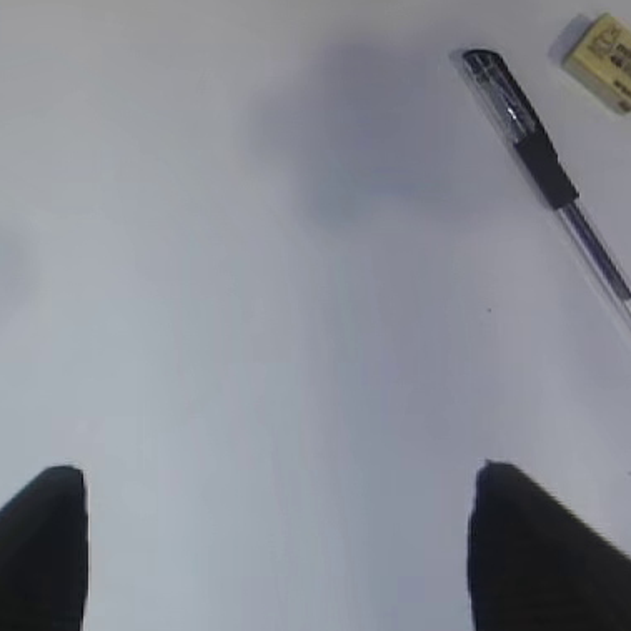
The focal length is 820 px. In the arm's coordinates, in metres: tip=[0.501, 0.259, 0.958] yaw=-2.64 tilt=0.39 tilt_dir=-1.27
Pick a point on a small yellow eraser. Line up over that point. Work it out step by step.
Small yellow eraser: at (610, 60)
Where the gripper would land: (232, 404)
Gap right in the image ≈ 0.139 m
Gap up in the image ≈ 0.128 m
Image right, in the arm's axes = (cos(yaw), sin(yaw)) = (cos(-2.64), sin(-2.64)) = (-0.877, -0.481)
Image up, in the arm's axes = (-sin(yaw), cos(yaw)) = (0.481, -0.877)
Move = gap right × image right + gap up × image up = 0.139 × (-0.877, -0.481) + 0.128 × (0.481, -0.877) = (-0.060, -0.179) m
Goal = tip + move = (0.501, 0.259) + (-0.060, -0.179) = (0.441, 0.080) m
Length of the move = √((-0.060)² + (-0.179)²) = 0.189 m
Lined up to begin with (within 0.02 m)? 0.189 ≥ 0.02, so no
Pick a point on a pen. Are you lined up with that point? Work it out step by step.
Pen: at (495, 85)
Where the gripper would land: (232, 404)
Gap right in the image ≈ 0.098 m
Gap up in the image ≈ 0.120 m
Image right, in the arm's axes = (cos(yaw), sin(yaw)) = (cos(-2.64), sin(-2.64)) = (-0.877, -0.481)
Image up, in the arm's axes = (-sin(yaw), cos(yaw)) = (0.481, -0.877)
Move = gap right × image right + gap up × image up = 0.098 × (-0.877, -0.481) + 0.120 × (0.481, -0.877) = (-0.028, -0.152) m
Goal = tip + move = (0.501, 0.259) + (-0.028, -0.152) = (0.473, 0.107) m
Length of the move = √((-0.028)² + (-0.152)²) = 0.155 m
Lined up (within 0.02 m)? 0.155 ≥ 0.02, so no
